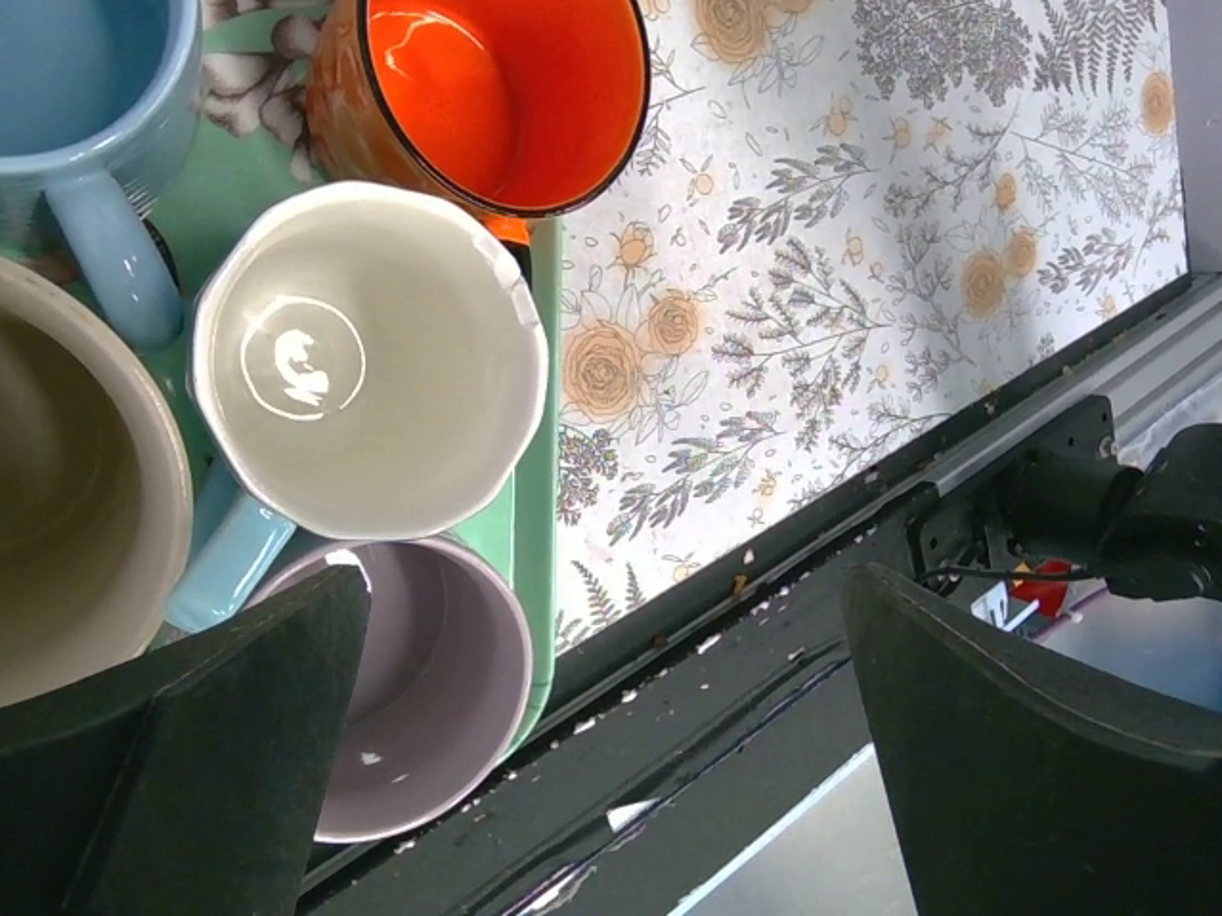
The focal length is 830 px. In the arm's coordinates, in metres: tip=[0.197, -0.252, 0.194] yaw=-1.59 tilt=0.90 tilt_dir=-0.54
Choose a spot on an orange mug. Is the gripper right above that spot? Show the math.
Orange mug: pixel (479, 96)
Spot straight below the gripper: (470, 515)
Offset right in the image: about 0.048 m
Offset up in the image: about 0.135 m
Image right, in the arm's axes = (cos(yaw), sin(yaw)) = (cos(-1.59), sin(-1.59)) = (-0.019, -1.000)
Image up, in the arm's axes = (-sin(yaw), cos(yaw)) = (1.000, -0.019)
Move = offset right * image right + offset up * image up = 0.048 * (-0.019, -1.000) + 0.135 * (1.000, -0.019) = (0.134, -0.051) m
Target = tip + move = (0.197, -0.252) + (0.134, -0.051) = (0.331, -0.303) m
Distance to move = sqrt(0.134^2 + (-0.051)^2) = 0.143 m
Lined up (within 0.02 m)? 0.143 >= 0.02, so no
